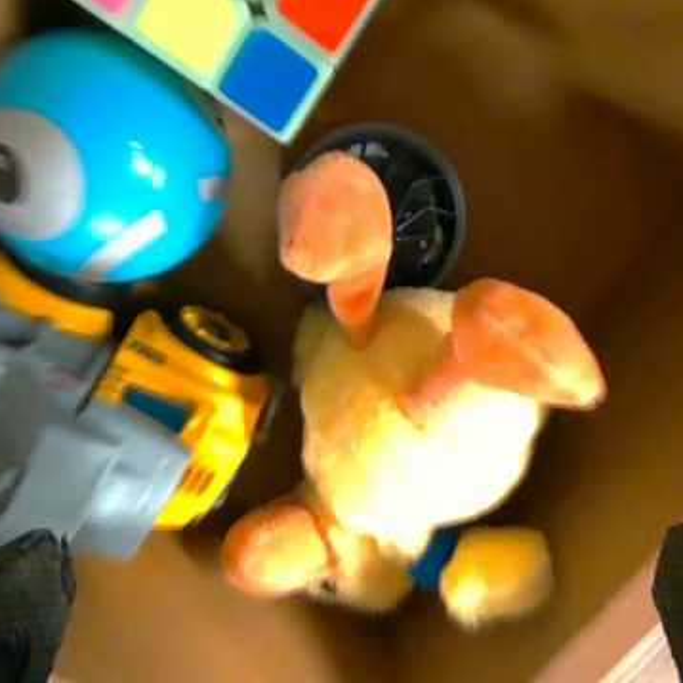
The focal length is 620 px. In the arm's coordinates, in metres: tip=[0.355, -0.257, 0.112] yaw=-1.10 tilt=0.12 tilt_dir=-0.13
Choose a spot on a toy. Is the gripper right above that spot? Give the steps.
Toy: pixel (435, 369)
Going straight down, the gripper lands at: (348, 383)
Gap right in the picture ≈ 0.020 m
Gap up in the picture ≈ 0.008 m
Picture right, in the arm's axes = (cos(yaw), sin(yaw)) = (cos(-1.10), sin(-1.10)) = (0.454, -0.891)
Picture up, in the arm's axes = (-sin(yaw), cos(yaw)) = (0.891, 0.454)
Move = gap right × picture right + gap up × picture up = 0.020 × (0.454, -0.891) + 0.008 × (0.891, 0.454) = (0.016, -0.014) m
Goal = tip + move = (0.355, -0.257) + (0.016, -0.014) = (0.371, -0.271) m
Distance to move = √(0.016² + (-0.014)²) = 0.021 m
Lined up (within 0.02 m)? 0.021 ≥ 0.02, so no
